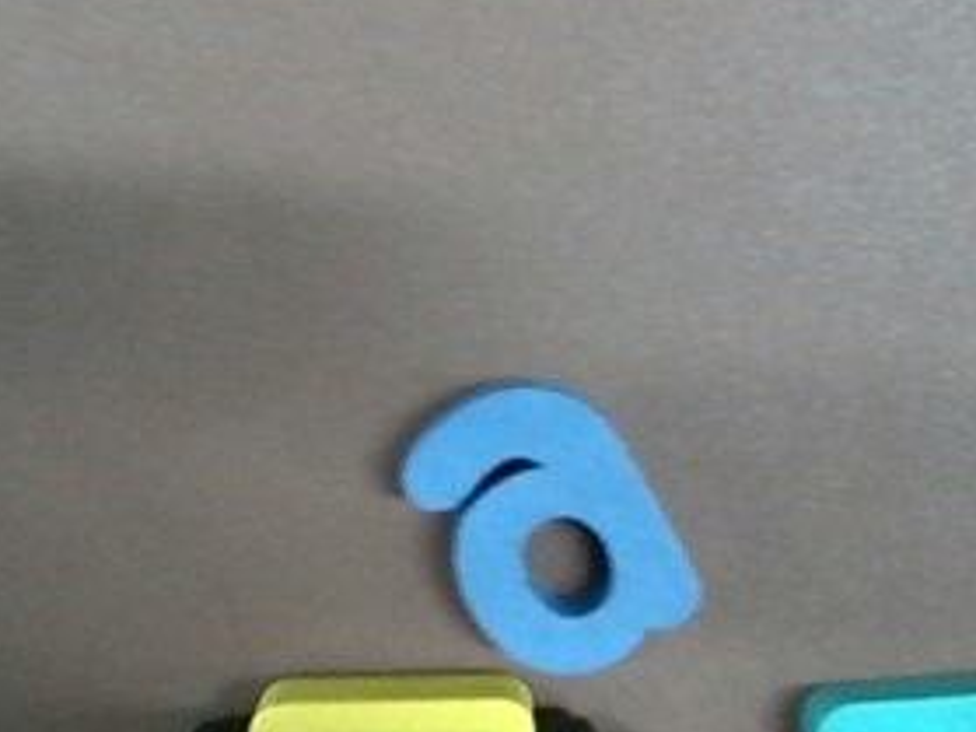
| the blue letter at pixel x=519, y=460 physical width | 2.4cm. |
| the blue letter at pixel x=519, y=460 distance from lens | 15.7cm. |
